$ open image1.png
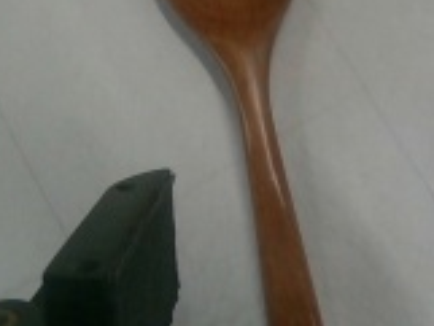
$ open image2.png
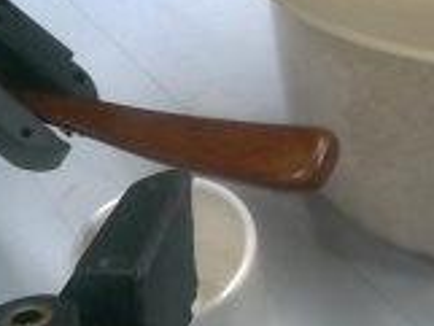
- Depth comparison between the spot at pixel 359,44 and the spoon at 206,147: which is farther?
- the spot at pixel 359,44
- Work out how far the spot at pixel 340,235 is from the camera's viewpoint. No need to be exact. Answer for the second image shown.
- 27 cm
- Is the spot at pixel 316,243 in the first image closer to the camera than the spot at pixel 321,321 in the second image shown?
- yes
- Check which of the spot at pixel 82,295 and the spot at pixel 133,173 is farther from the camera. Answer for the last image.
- the spot at pixel 133,173
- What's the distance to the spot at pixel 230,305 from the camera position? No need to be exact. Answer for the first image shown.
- 16 cm
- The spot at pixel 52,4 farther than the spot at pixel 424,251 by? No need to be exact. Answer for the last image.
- 23 cm
